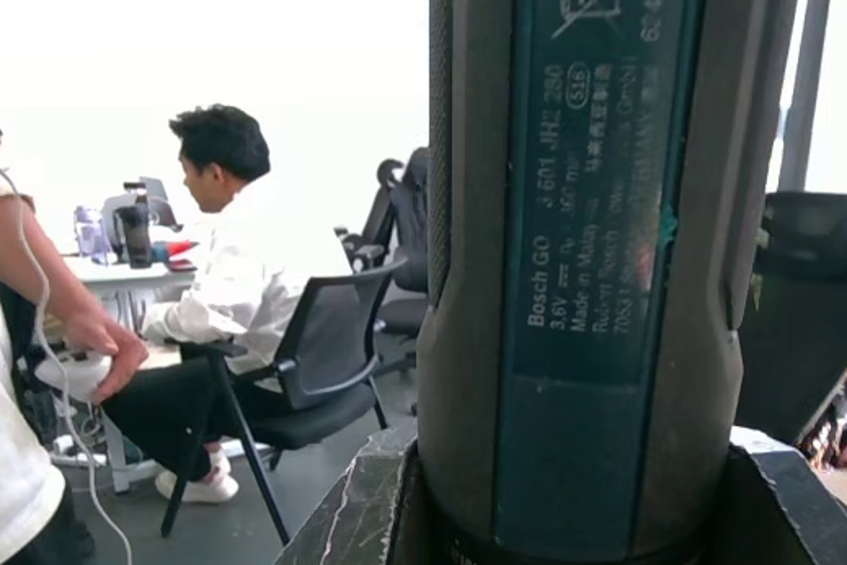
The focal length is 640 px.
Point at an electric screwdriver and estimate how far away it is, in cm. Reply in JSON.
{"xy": [606, 105], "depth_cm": 5.7}
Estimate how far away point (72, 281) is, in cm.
78.1
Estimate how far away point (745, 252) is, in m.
0.064
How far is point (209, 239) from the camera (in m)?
1.485
